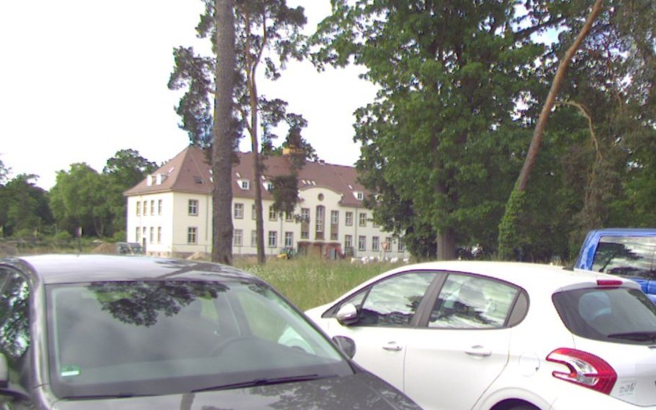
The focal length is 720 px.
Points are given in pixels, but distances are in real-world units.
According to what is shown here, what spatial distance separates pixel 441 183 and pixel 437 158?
1392 mm

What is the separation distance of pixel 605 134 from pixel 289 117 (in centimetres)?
2270

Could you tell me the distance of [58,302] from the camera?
3.22 m

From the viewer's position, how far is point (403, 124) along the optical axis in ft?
133

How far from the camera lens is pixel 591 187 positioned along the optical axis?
36045 mm

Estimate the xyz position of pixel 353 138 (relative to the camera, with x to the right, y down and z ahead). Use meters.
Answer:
(2.50, -5.88, 67.97)

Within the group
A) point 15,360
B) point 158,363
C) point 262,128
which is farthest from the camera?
point 262,128

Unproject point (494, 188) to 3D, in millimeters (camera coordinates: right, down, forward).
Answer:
(9340, -881, 39585)

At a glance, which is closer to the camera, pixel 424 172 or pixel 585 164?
pixel 585 164

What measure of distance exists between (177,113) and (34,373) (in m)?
48.5

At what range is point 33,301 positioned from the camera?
3314 mm

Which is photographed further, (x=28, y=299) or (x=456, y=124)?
(x=456, y=124)

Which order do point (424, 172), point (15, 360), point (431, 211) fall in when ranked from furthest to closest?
point (431, 211)
point (424, 172)
point (15, 360)

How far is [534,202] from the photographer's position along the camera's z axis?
128ft

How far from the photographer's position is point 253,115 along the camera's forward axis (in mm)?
51666

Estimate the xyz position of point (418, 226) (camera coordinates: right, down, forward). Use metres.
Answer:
(8.43, 1.87, 65.75)

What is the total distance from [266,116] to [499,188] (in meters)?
20.8

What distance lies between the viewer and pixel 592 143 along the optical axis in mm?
36589

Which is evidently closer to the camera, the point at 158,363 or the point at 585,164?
the point at 158,363

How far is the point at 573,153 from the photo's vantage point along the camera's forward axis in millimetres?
37376

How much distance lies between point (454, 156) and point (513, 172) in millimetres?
3415

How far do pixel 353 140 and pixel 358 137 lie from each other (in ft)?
2.06

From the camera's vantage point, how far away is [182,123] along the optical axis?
51629mm
